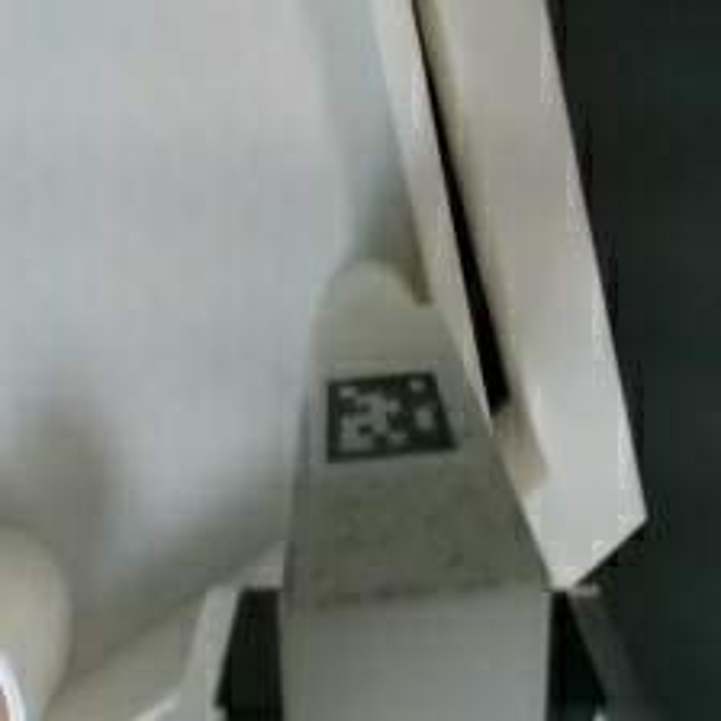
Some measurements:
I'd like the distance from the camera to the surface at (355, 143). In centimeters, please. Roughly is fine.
13
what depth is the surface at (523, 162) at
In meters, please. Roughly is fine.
0.11
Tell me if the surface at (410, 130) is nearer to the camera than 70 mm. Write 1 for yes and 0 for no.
0
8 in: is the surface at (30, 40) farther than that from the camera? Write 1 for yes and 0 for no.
0
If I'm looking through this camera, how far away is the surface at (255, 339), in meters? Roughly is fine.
0.14
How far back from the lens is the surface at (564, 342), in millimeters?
121
